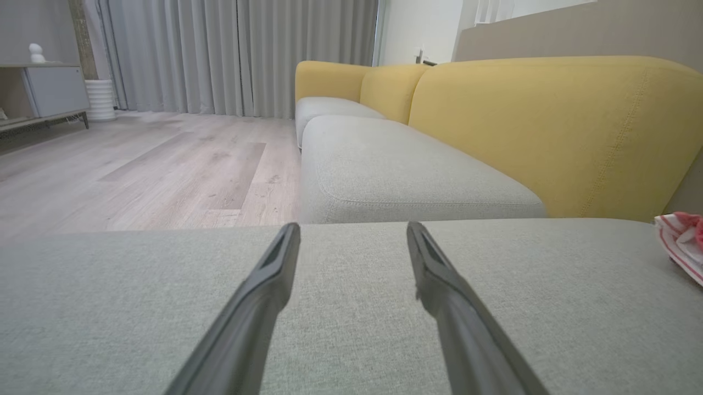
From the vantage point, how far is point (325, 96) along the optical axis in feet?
8.398

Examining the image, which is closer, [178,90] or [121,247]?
[121,247]

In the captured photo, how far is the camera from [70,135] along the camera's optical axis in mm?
1886

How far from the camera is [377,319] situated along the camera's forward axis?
20.0 centimetres

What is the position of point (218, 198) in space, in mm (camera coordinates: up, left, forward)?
(49, 592, 1196)

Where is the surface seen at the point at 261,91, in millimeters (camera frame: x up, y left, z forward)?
(1408, 1072, 3175)

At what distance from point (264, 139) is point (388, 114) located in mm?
1090

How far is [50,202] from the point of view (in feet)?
3.354

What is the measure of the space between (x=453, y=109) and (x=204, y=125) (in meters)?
2.335

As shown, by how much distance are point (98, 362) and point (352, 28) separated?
368.2 centimetres

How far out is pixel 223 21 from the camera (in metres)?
2.812

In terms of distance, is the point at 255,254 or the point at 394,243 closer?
the point at 255,254

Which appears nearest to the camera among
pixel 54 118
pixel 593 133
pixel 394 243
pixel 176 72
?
pixel 394 243

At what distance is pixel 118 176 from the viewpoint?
1.306 meters

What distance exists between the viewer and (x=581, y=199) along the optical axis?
61.8 centimetres

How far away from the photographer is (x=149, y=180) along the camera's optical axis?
129.4 centimetres

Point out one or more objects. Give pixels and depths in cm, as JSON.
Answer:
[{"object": "yellow sofa backrest", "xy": [549, 125], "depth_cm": 68.6}]

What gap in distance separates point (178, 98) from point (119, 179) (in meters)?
2.236
